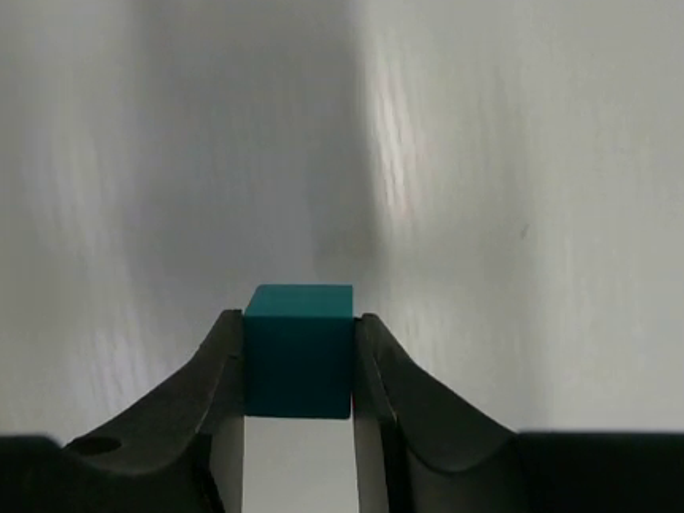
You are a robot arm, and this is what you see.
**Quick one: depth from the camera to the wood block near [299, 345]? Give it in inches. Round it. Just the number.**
5

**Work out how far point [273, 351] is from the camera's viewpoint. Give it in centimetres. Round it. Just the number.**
14

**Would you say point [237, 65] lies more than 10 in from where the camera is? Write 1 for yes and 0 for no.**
0

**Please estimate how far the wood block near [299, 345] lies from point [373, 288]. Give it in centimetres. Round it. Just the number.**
6

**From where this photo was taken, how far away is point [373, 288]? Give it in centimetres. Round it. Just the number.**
20

